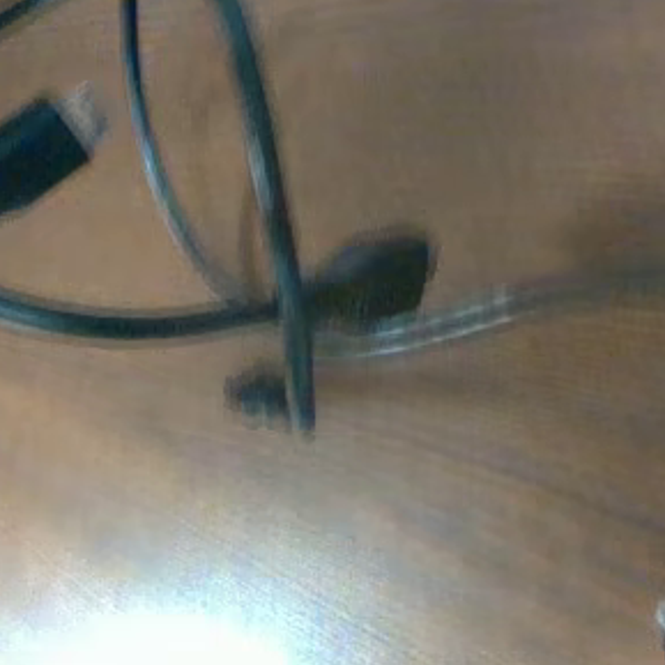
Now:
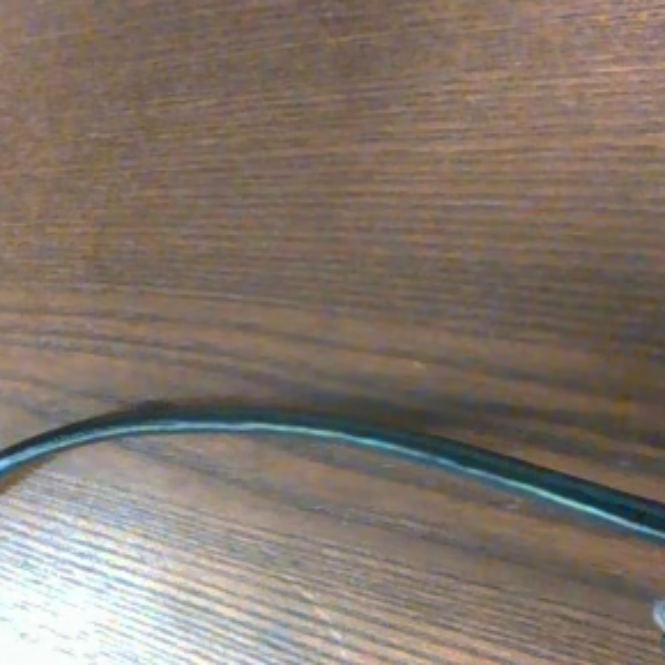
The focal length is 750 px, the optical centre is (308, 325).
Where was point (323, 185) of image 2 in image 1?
[645, 336]
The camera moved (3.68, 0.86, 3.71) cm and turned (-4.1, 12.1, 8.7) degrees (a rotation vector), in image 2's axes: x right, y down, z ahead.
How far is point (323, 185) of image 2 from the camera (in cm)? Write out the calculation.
In image 1: (645, 336)
Lens distortion: small
With the camera's turn undone = (645, 336) rotated by (4.1, -12.1, -8.7) degrees = (464, 247)
Shift in x = 464 - 323 = 141 px
Pixels from centre = 464 - 308 = 156 px
Depth = (focal length * move right - pixels from centre * move ahead) / shift = (750 * 3.68 - 156 * 3.71) / 141 = (2760 - 578.76) / 141 = 2181.24 / 141 = 15.5 cm
